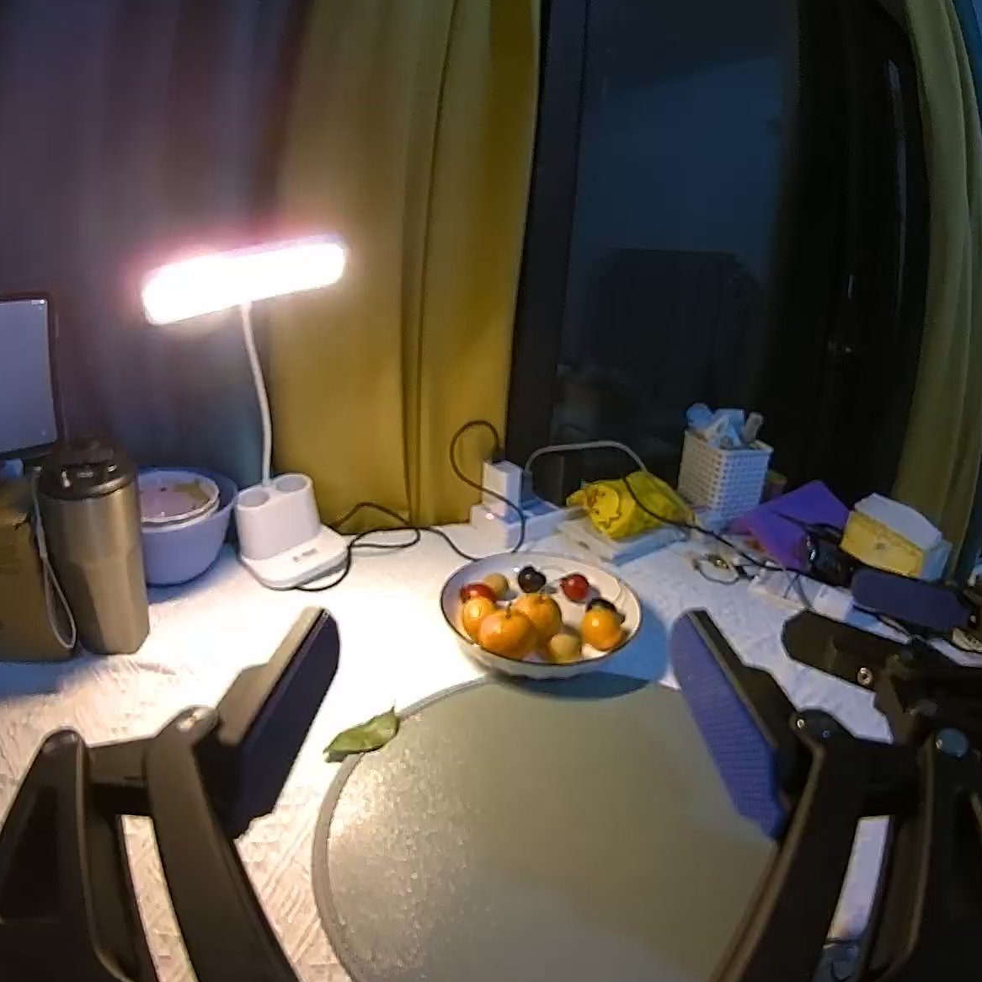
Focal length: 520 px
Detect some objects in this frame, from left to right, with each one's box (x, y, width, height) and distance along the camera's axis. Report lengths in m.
1. stainless steel tumbler: [38, 439, 111, 215]; 0.276 m
2. white desk lamp: [141, 237, 205, 352]; 0.494 m
3. green leaf: [326, 708, 74, 53]; 0.311 m
4. white power strip: [470, 498, 112, 53]; 0.614 m
5. red cherry tomato: [559, 573, 31, 30]; 0.480 m
6. yellow plastic bag: [567, 471, 125, 69]; 0.567 m
7. white plastic basket: [678, 431, 95, 92]; 0.629 m

